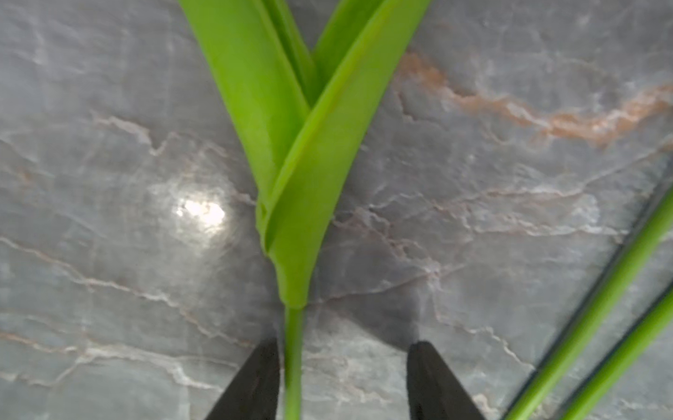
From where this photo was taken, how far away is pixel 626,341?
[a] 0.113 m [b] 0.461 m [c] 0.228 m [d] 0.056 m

[a] 0.113 m

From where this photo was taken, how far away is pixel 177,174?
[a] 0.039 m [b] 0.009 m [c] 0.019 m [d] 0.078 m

[d] 0.078 m

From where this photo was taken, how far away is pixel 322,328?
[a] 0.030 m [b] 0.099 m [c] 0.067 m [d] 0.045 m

[b] 0.099 m

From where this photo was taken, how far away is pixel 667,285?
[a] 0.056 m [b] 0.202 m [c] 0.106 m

[c] 0.106 m

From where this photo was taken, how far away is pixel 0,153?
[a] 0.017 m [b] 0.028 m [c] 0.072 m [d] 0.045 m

[c] 0.072 m

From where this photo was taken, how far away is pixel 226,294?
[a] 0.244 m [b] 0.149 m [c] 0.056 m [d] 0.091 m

[d] 0.091 m

